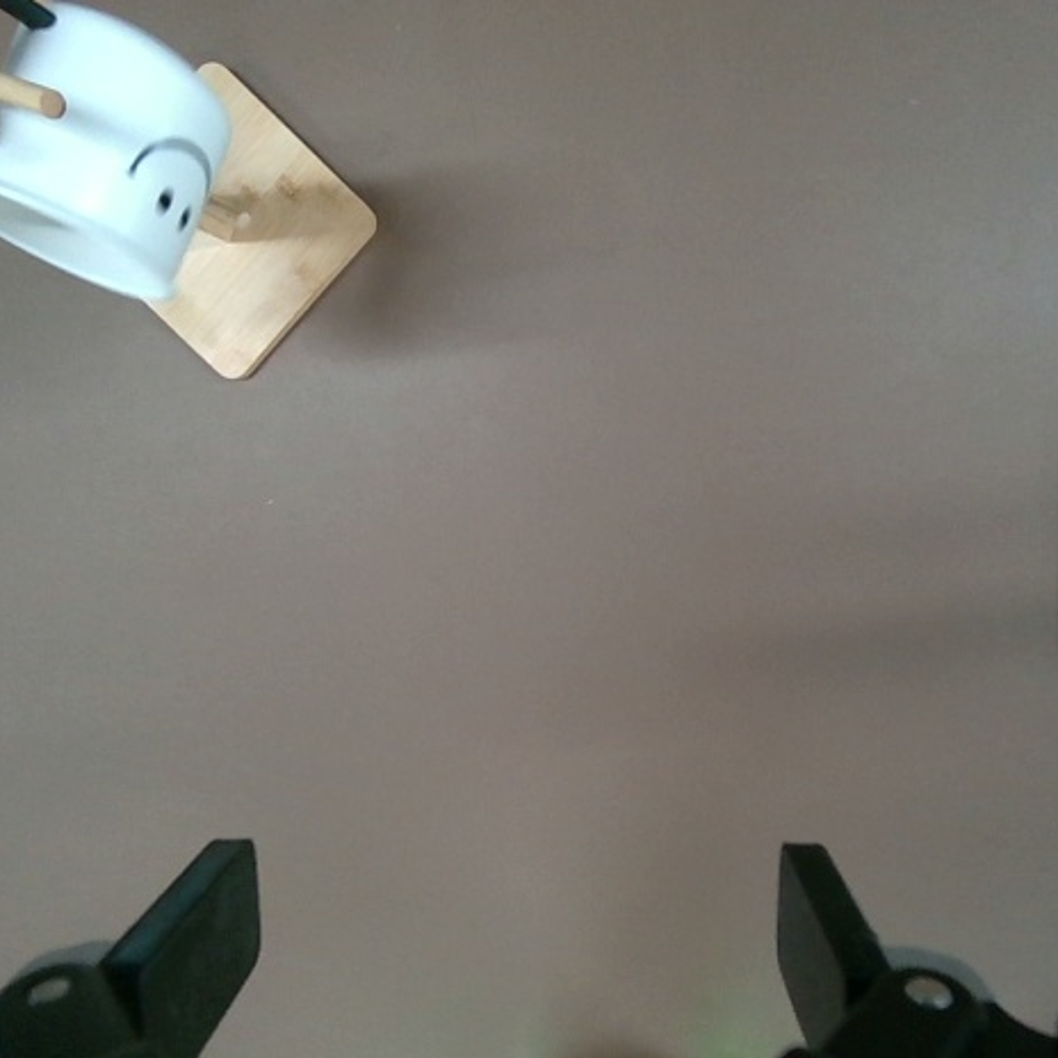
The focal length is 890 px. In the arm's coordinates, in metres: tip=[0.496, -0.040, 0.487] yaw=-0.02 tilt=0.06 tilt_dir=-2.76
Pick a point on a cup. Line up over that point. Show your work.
Cup: pixel (99, 188)
Going straight down, the gripper lands at: (597, 567)
Gap right in the image ≈ -0.187 m
Gap up in the image ≈ 0.190 m
Image right, in the arm's axes = (cos(yaw), sin(yaw)) = (cos(-0.02), sin(-0.02)) = (1.000, -0.020)
Image up, in the arm's axes = (-sin(yaw), cos(yaw)) = (0.020, 1.000)
Move = gap right × image right + gap up × image up = -0.187 × (1.000, -0.020) + 0.190 × (0.020, 1.000) = (-0.183, 0.194) m
Target = tip + move = (0.496, -0.040) + (-0.183, 0.194) = (0.313, 0.154) m
Length of the move = √((-0.183)² + 0.194²) = 0.267 m
Lined up before the move (within 0.02 m)? 0.267 ≥ 0.02, so no
